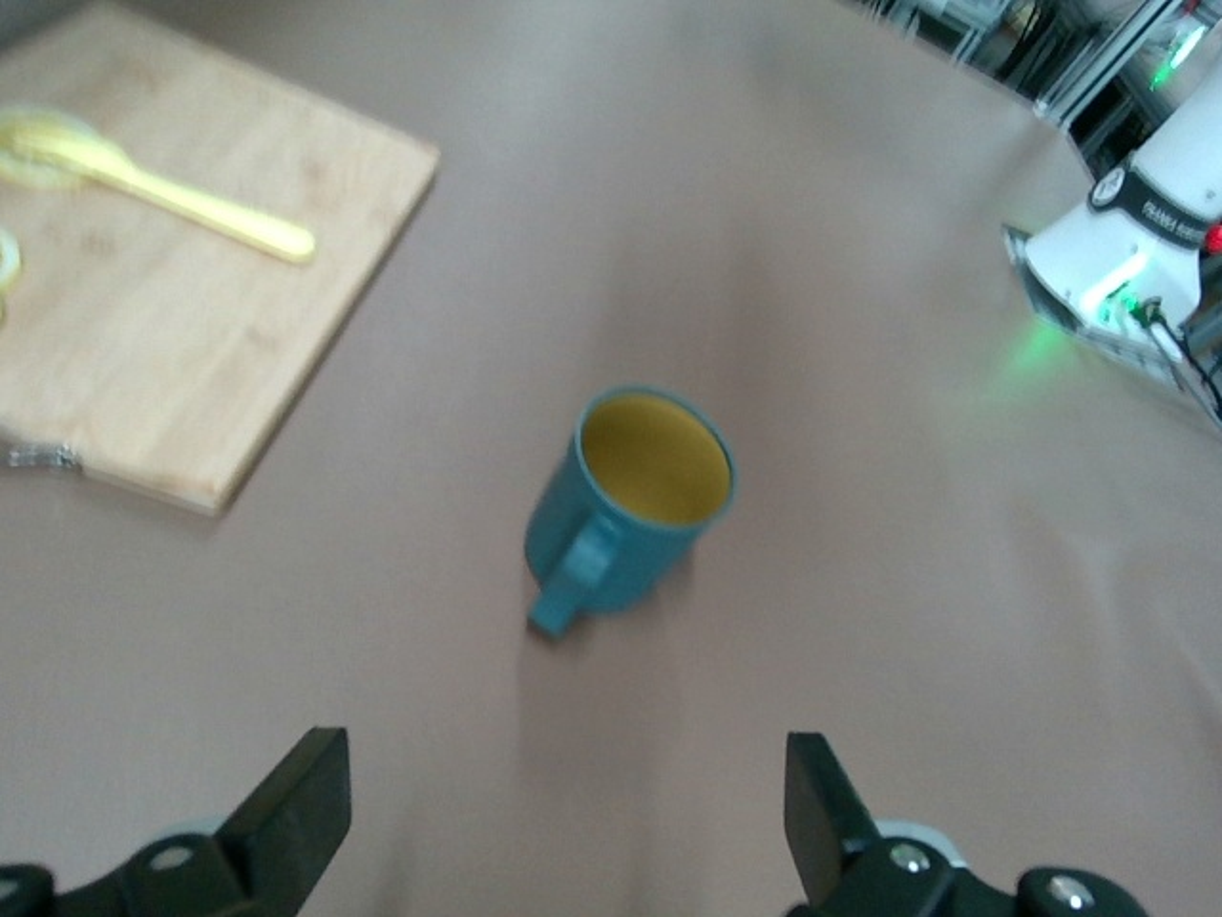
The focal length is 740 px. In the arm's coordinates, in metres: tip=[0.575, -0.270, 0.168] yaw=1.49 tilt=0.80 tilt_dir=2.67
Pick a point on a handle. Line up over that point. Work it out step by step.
Handle: at (579, 574)
Going straight down, the gripper lands at: (437, 869)
Offset right in the image ~ 0.036 m
Offset up in the image ~ 0.104 m
Image right, in the arm's axes = (cos(yaw), sin(yaw)) = (cos(1.49), sin(1.49)) = (0.081, 0.997)
Image up, in the arm's axes = (-sin(yaw), cos(yaw)) = (-0.997, 0.081)
Move = offset right * image right + offset up * image up = 0.036 * (0.081, 0.997) + 0.104 * (-0.997, 0.081) = (-0.101, 0.044) m
Goal = tip + move = (0.575, -0.270) + (-0.101, 0.044) = (0.474, -0.226) m
Length of the move = sqrt((-0.101)**2 + 0.044**2) = 0.110 m
Lined up before the move (within 0.02 m)? 0.110 >= 0.02, so no
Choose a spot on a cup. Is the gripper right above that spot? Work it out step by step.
Cup: at (642, 478)
Going straight down, the gripper lands at: (437, 869)
Offset right in the image ~ 0.074 m
Offset up in the image ~ 0.175 m
Image right, in the arm's axes = (cos(yaw), sin(yaw)) = (cos(1.49), sin(1.49)) = (0.081, 0.997)
Image up, in the arm's axes = (-sin(yaw), cos(yaw)) = (-0.997, 0.081)
Move = offset right * image right + offset up * image up = 0.074 * (0.081, 0.997) + 0.175 * (-0.997, 0.081) = (-0.168, 0.088) m
Goal = tip + move = (0.575, -0.270) + (-0.168, 0.088) = (0.407, -0.182) m
Length of the move = sqrt((-0.168)**2 + 0.088**2) = 0.190 m
Lined up (within 0.02 m)? 0.190 >= 0.02, so no
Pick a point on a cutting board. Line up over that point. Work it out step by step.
Cutting board: at (163, 342)
Going straight down, the gripper lands at: (437, 869)
Offset right in the image ~ -0.170 m
Offset up in the image ~ 0.227 m
Image right, in the arm's axes = (cos(yaw), sin(yaw)) = (cos(1.49), sin(1.49)) = (0.081, 0.997)
Image up, in the arm's axes = (-sin(yaw), cos(yaw)) = (-0.997, 0.081)
Move = offset right * image right + offset up * image up = -0.170 * (0.081, 0.997) + 0.227 * (-0.997, 0.081) = (-0.240, -0.151) m
Goal = tip + move = (0.575, -0.270) + (-0.240, -0.151) = (0.335, -0.421) m
Length of the move = sqrt((-0.240)**2 + (-0.151)**2) = 0.284 m
Lined up before the move (within 0.02 m)? 0.284 >= 0.02, so no
